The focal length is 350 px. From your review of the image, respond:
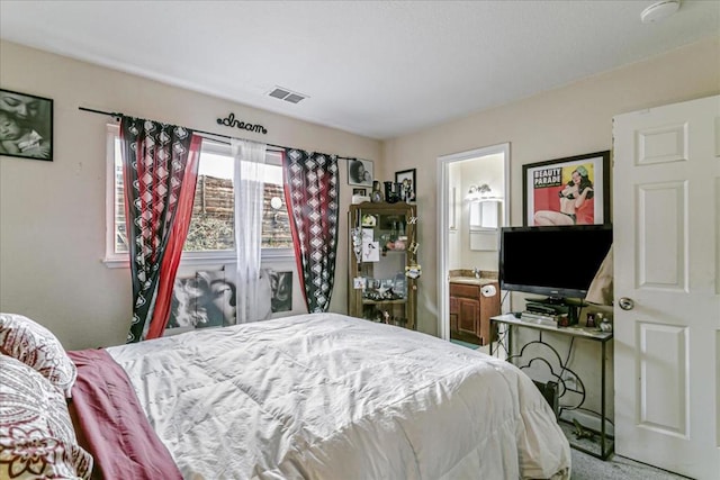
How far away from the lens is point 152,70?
2434 millimetres

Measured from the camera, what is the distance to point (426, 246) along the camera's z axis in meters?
3.72

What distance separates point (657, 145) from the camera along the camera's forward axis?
2.09m

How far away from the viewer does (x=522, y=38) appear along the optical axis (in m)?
2.07

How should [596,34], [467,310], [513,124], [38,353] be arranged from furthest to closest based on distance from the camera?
[467,310]
[513,124]
[596,34]
[38,353]

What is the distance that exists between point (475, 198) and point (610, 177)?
2484 mm

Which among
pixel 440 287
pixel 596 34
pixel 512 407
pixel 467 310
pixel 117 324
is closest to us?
pixel 512 407

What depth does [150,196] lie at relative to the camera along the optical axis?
2.48m

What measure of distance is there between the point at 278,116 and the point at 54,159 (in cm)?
171

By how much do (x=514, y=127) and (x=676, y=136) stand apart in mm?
1153

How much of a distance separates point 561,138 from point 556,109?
0.24m

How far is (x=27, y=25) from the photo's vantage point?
76.4 inches

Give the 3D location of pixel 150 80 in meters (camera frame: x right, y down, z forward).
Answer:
(-1.54, -1.18, 2.56)

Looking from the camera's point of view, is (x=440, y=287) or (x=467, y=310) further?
(x=467, y=310)

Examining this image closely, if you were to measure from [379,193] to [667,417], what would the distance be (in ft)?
9.26

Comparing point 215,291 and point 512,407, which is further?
point 215,291

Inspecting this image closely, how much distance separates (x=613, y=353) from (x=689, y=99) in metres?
1.67

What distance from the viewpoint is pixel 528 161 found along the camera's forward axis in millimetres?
2906

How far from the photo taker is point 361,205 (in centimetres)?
358

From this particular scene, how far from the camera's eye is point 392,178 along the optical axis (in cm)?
408

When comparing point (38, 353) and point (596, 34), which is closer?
point (38, 353)

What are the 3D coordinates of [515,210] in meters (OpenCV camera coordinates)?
(1.33, -0.25, 2.97)

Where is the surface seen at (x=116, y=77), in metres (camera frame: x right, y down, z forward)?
(-1.70, -1.14, 2.43)
